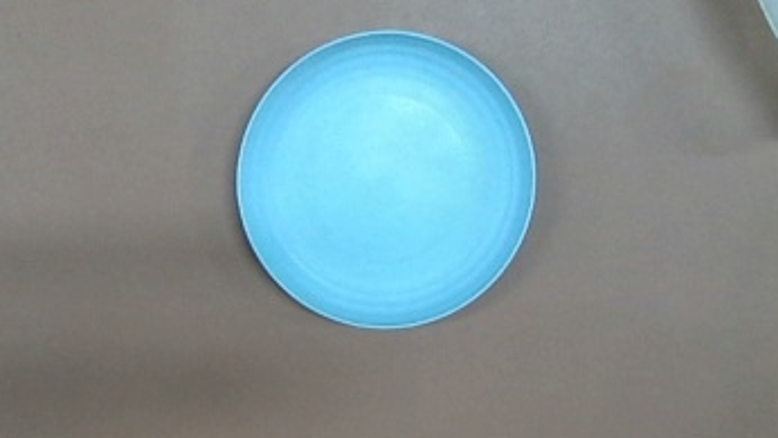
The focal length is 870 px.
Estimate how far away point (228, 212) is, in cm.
61.8
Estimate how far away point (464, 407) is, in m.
0.637
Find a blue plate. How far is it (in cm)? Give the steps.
Pixel: (385, 178)
Edge pixels: (237, 180), (536, 180)
Apparent size = 536 - 237 = 299 px
Real size ≈ 20.5 cm
Depth = focal length · real size / apparent size = 870 · 20.5 / 299 = 59.6 cm
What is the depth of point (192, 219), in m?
0.620
